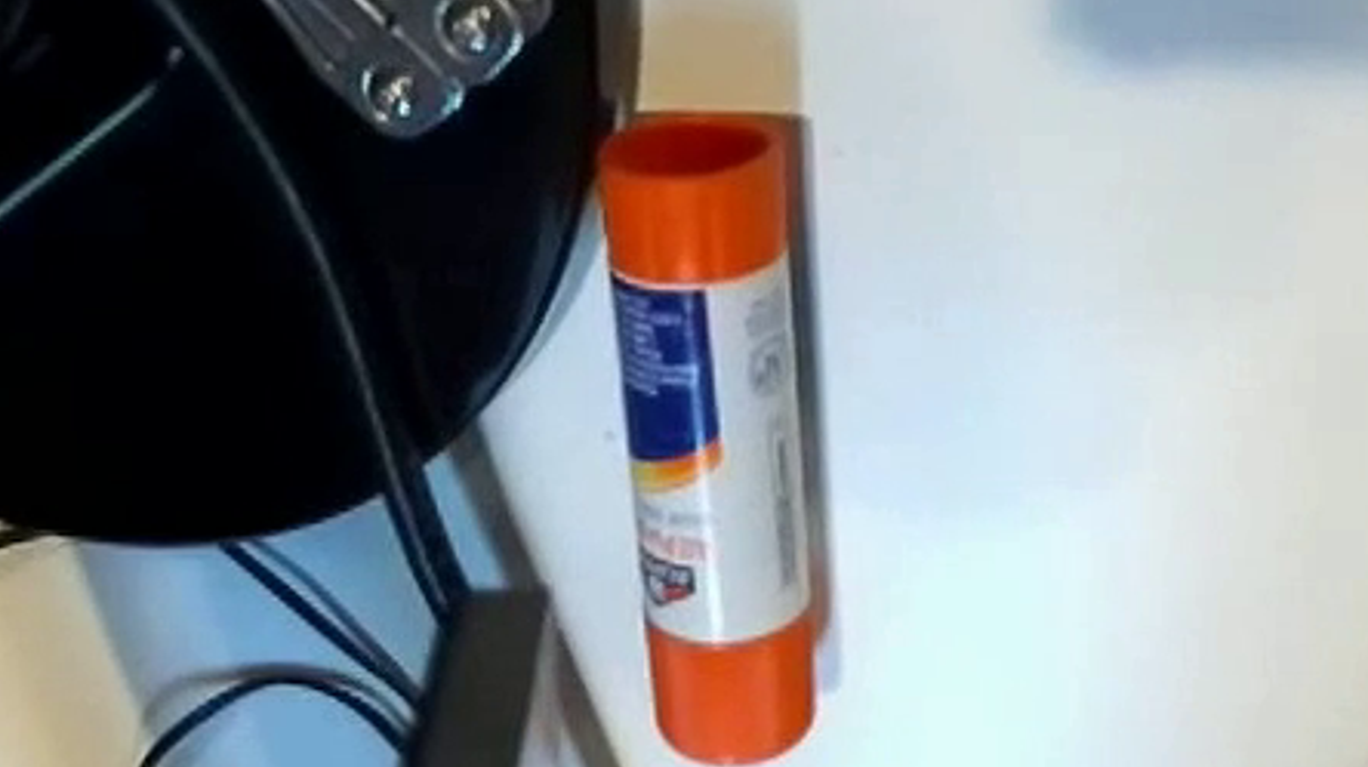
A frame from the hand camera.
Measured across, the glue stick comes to 2.6cm.
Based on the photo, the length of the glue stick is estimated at 10.4cm.
